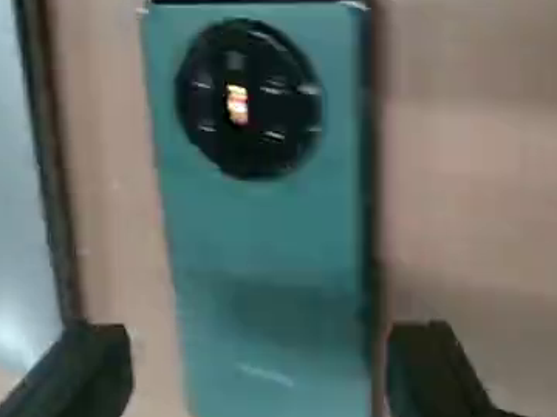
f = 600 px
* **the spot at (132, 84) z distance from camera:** 19 centimetres
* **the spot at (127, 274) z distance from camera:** 23 centimetres
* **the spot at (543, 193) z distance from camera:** 15 centimetres
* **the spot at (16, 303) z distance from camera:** 25 centimetres
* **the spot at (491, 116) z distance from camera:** 15 centimetres
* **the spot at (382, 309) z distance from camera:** 19 centimetres
